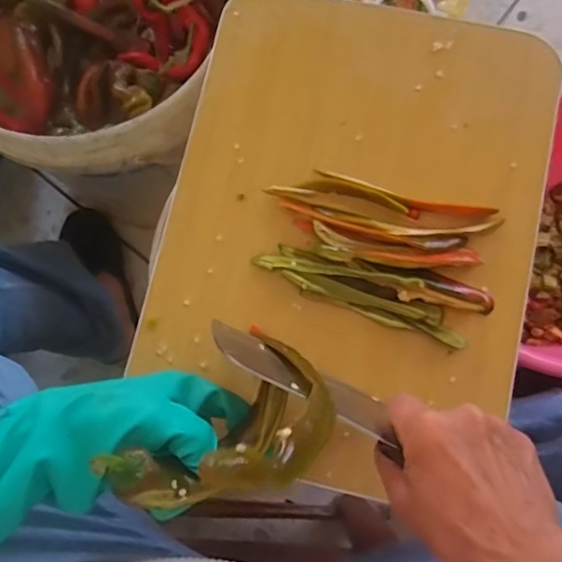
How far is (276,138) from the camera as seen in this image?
1.495ft

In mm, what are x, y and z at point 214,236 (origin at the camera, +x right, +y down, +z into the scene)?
(-54, -37, 441)

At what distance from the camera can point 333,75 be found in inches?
18.25

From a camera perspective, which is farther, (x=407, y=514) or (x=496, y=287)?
(x=496, y=287)

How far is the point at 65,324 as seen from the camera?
61.7 centimetres

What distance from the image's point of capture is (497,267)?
0.43 m

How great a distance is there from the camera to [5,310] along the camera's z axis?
0.51m

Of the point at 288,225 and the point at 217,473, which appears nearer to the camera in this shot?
the point at 217,473

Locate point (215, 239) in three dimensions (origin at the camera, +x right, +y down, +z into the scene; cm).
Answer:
(-5.3, -3.4, 44.0)

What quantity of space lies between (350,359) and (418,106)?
0.22 meters

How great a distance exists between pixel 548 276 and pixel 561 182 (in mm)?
172

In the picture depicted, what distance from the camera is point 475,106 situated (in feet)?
1.49

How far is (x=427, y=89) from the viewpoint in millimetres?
460

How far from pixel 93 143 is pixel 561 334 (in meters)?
0.65

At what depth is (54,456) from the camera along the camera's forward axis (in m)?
0.30

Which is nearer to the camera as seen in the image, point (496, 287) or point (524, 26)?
point (496, 287)

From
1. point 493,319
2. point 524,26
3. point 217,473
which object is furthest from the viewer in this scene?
point 524,26

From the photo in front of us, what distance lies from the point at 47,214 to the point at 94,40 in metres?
0.32

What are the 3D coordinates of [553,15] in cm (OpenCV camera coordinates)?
(42.3, -41.4, 85.6)

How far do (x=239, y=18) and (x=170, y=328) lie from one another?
27.6 centimetres

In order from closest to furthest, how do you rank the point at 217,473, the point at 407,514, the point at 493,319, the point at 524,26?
the point at 217,473 < the point at 407,514 < the point at 493,319 < the point at 524,26

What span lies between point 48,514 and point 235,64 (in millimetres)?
385

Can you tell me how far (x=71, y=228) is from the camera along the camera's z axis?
0.79 meters
